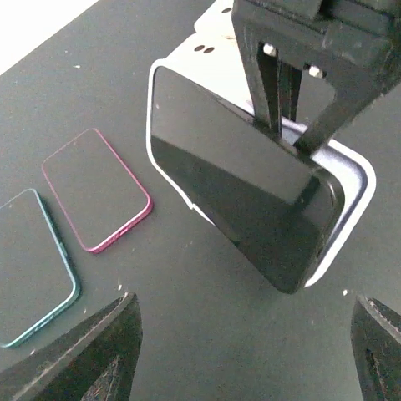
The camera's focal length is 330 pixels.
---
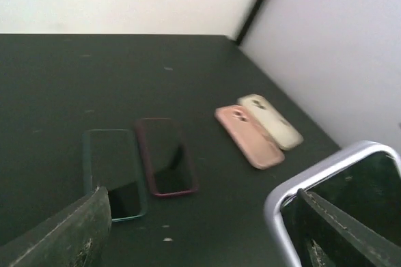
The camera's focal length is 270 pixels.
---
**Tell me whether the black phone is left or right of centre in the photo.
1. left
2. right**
1. left

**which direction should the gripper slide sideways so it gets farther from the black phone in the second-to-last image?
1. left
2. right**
1. left

